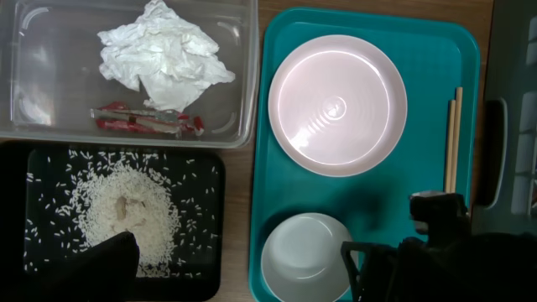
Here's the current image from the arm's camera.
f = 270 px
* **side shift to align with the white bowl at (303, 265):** 47 mm right
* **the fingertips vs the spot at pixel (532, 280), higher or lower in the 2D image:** higher
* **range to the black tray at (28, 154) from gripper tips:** 400 mm
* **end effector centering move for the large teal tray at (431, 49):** 234 mm right and 33 mm up
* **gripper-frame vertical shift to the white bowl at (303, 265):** 234 mm down
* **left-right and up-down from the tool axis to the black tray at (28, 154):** 310 mm left and 84 mm down
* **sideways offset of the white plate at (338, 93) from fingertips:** 96 mm right
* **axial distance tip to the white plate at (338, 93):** 303 mm
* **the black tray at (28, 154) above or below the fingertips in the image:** above
